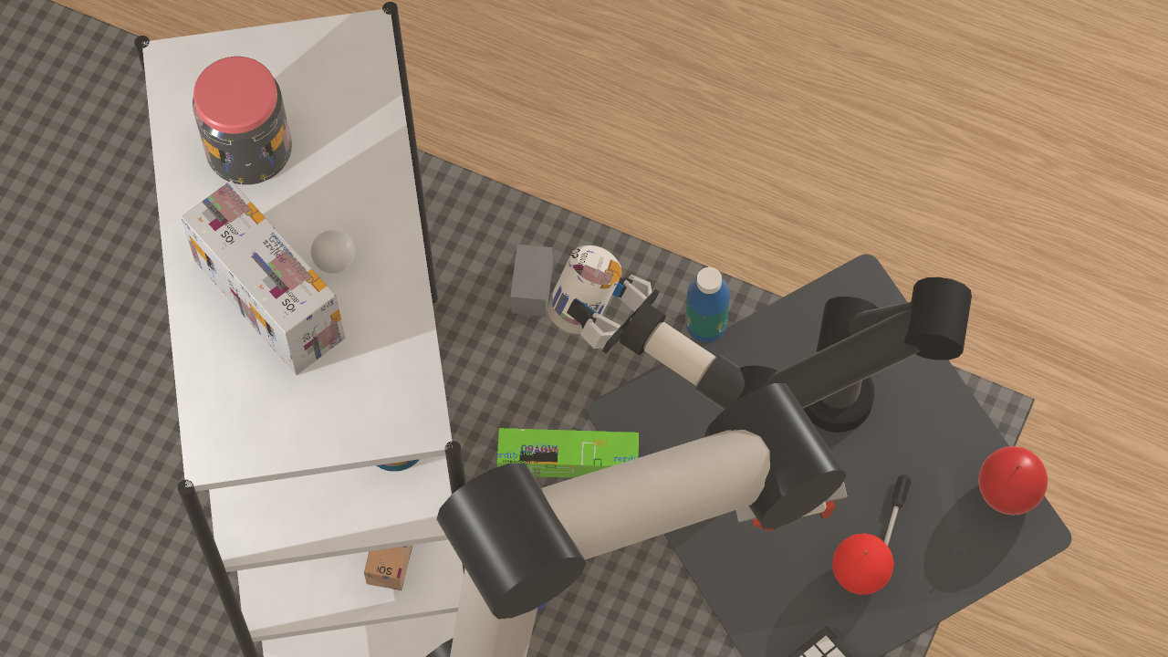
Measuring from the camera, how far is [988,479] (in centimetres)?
329.0

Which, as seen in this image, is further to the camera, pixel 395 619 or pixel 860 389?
pixel 860 389

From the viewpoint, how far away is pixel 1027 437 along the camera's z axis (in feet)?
13.706

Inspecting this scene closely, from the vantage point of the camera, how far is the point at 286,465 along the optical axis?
103.47 inches

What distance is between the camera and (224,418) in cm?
265.0

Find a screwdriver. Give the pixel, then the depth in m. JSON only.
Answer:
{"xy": [898, 501], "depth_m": 3.329}

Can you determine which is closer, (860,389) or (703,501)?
(703,501)

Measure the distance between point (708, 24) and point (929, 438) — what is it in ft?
4.255

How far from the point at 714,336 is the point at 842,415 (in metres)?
0.194

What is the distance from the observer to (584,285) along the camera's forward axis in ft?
10.542

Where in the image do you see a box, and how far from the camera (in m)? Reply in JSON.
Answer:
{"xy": [264, 277], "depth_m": 2.603}

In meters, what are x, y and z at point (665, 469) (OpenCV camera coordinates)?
(0.082, 0.141, 2.758)

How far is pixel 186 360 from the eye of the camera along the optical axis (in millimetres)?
2676

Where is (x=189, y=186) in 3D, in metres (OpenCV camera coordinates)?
(-0.395, -0.142, 2.756)

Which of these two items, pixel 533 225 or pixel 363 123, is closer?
pixel 363 123

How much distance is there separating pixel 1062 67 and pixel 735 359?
4.142ft

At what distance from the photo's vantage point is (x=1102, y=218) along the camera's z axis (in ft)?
14.215

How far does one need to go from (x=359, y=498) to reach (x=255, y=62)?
47.8 centimetres

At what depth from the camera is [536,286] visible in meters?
3.422
